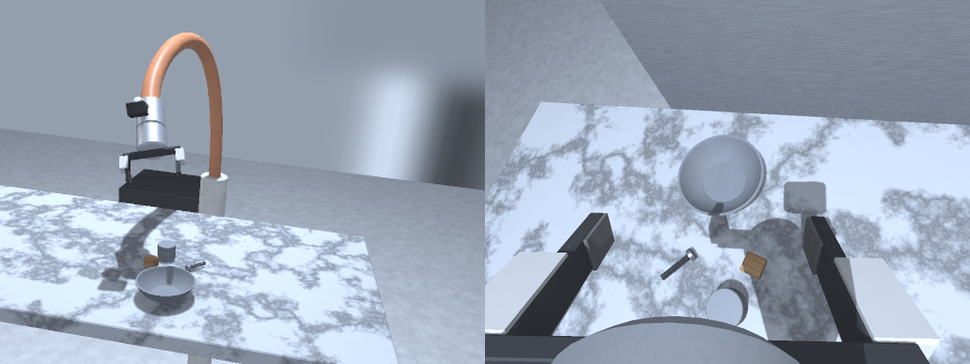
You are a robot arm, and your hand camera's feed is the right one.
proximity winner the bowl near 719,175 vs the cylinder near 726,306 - The cylinder
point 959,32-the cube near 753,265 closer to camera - The cube near 753,265
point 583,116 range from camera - 17.7 inches
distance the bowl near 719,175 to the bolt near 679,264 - 4.8 inches
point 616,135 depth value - 16.3 inches
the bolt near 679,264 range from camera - 11.8 inches
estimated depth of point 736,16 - 22.0 inches
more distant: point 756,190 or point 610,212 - Point 610,212
